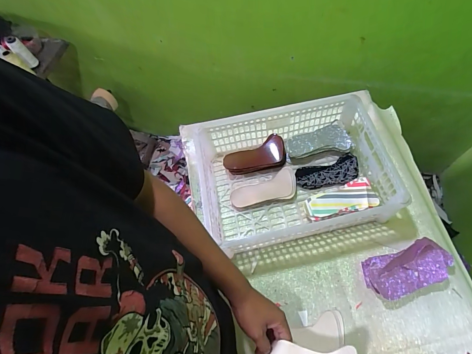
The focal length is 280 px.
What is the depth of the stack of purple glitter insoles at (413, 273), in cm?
63.9
